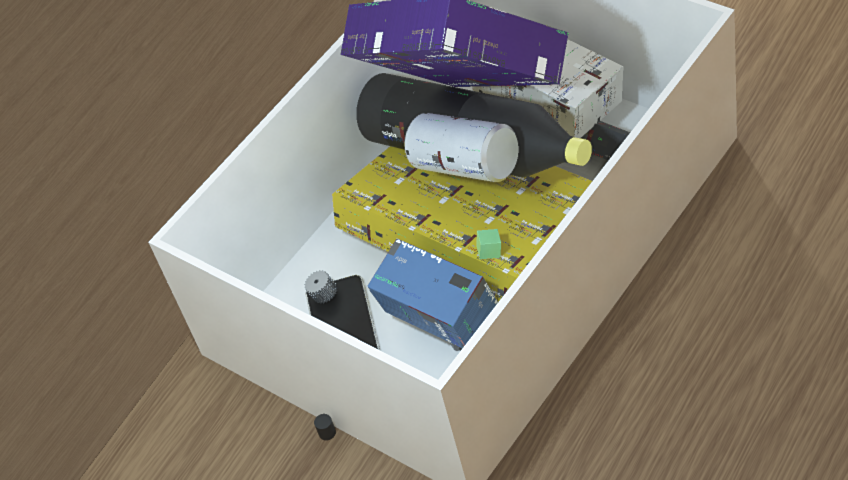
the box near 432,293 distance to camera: 1.81 m
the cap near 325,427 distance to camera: 1.82 m
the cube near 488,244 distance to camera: 1.83 m
